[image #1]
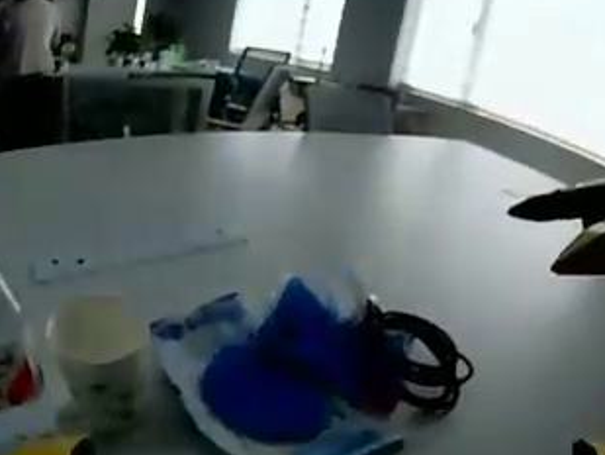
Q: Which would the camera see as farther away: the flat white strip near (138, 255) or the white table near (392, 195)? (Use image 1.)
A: white table
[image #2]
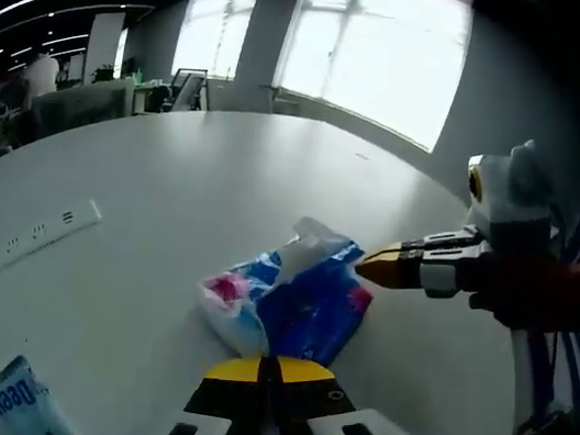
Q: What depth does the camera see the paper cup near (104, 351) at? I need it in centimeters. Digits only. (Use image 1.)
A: 23.6
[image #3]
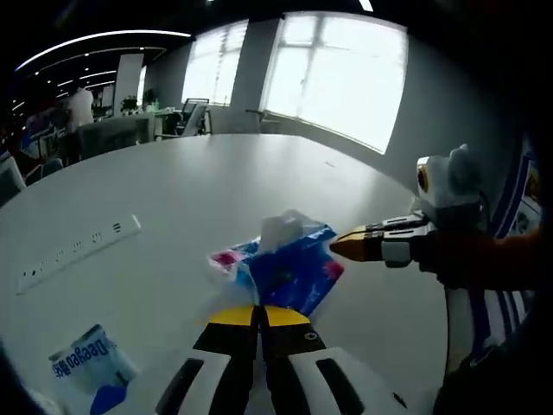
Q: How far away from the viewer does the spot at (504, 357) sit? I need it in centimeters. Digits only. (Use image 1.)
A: 37.7
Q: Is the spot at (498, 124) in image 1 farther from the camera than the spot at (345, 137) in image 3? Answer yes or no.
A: yes
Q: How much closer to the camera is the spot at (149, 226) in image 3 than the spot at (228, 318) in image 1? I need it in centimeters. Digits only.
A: 11.1
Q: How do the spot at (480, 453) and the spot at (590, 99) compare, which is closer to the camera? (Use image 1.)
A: spot at (480, 453)
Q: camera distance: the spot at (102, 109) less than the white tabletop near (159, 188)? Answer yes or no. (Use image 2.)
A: no
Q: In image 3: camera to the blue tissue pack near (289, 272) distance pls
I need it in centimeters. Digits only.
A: 14.1
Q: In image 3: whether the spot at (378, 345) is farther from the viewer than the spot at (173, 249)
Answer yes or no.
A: no
